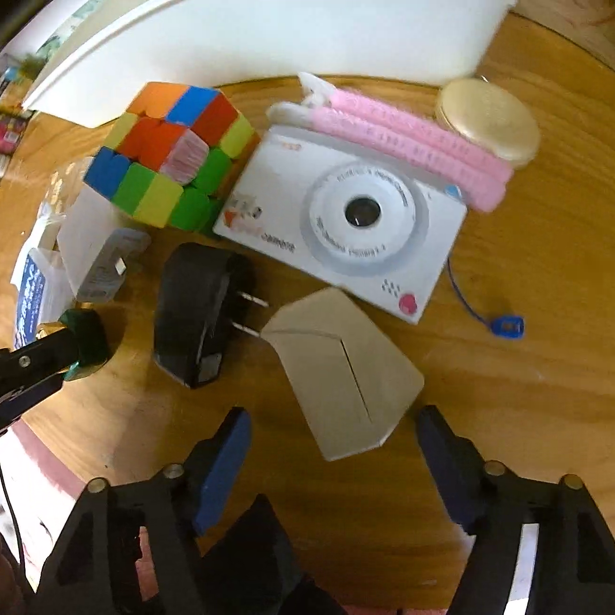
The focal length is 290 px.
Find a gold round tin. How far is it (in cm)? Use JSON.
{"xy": [490, 119], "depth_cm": 9.0}
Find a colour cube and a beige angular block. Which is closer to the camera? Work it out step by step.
Colour cube: pixel (171, 155), depth ~ 7.2 cm
Beige angular block: pixel (345, 370), depth ~ 9.9 cm
Depths: 7.2 < 9.9
Answer: colour cube
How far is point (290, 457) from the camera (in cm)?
13.0
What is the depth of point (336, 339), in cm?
9.9
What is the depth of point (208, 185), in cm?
9.8
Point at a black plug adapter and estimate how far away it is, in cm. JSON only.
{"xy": [197, 311], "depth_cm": 10.4}
